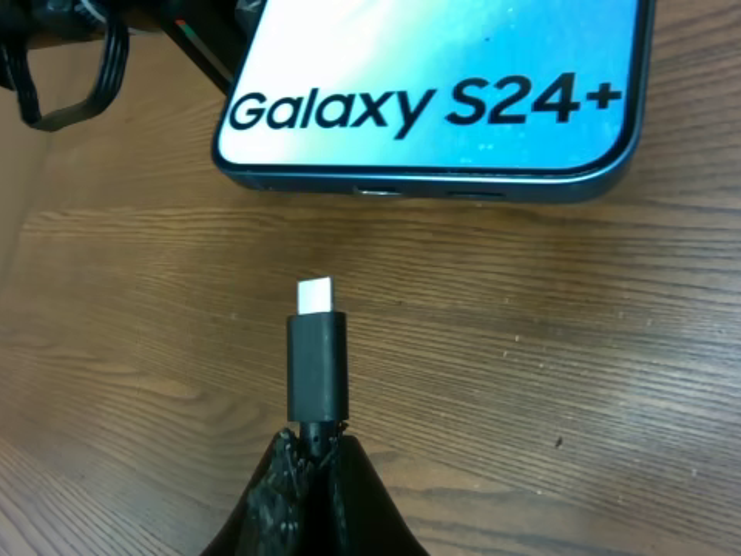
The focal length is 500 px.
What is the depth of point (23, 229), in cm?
72.6
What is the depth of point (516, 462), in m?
0.263
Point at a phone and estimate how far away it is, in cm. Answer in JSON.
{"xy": [428, 98], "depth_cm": 8.3}
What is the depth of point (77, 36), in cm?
17.3
